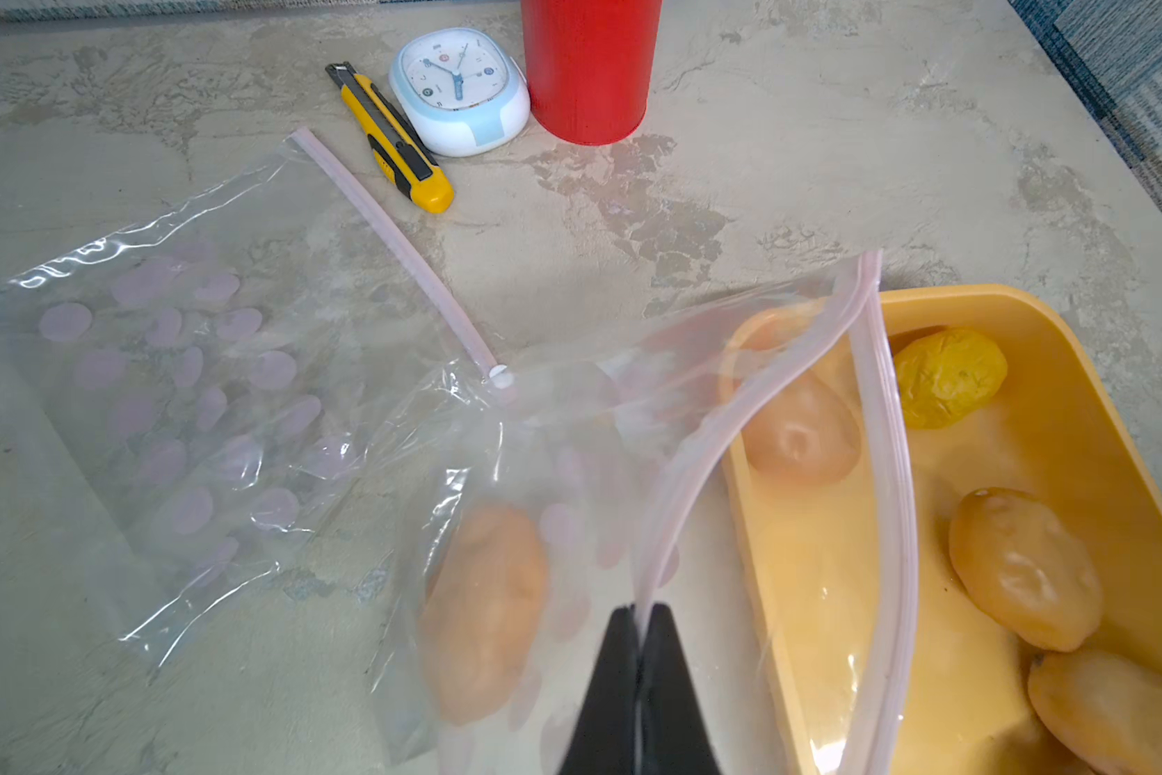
(1) Can the hand, opened 8.1 inches, get around the small clock?
(1) Yes (2) No
Solution: 1
(2) From the yellow tray at [1045, 440], how far is the yellow utility knife at [405, 162]?
(1) 11 inches (2) 35 inches (3) 20 inches (4) 63 inches
Solution: 3
(3) What distance separates the small clock from the camera?
(1) 7 inches (2) 15 inches (3) 10 inches
Solution: 2
